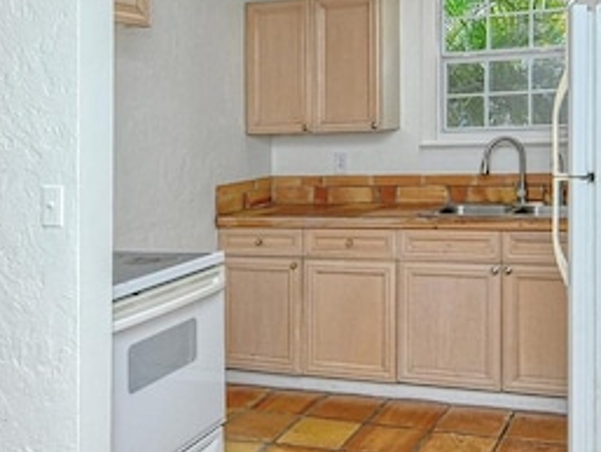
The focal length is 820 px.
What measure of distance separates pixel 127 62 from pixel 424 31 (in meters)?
1.65

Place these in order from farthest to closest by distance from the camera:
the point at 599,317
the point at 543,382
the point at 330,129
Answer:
the point at 330,129, the point at 543,382, the point at 599,317

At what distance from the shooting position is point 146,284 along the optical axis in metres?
2.55

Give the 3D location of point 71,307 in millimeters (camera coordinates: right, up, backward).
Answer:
(-585, -206, -2175)

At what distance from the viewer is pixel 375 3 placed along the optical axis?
4167 millimetres

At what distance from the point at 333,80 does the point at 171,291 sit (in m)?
1.97

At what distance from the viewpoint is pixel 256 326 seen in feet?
13.7

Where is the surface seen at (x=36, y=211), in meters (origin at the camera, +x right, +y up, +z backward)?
(-0.69, 0.04, -2.21)

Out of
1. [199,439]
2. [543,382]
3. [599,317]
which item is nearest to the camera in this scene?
[599,317]

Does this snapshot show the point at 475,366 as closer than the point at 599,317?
No

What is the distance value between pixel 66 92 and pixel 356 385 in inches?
93.6

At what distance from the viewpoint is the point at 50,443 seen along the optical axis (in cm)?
223

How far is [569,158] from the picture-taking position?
2532mm

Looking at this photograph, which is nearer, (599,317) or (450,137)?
(599,317)

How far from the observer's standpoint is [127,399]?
2.49 m

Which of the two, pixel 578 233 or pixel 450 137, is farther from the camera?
pixel 450 137

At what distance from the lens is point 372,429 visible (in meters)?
3.57

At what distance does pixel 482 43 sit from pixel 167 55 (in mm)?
1690

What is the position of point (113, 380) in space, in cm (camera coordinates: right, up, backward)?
(-53, -43, -241)

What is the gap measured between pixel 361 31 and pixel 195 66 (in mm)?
879

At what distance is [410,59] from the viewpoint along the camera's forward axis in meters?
4.44

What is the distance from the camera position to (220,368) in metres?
3.06

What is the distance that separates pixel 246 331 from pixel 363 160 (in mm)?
1169
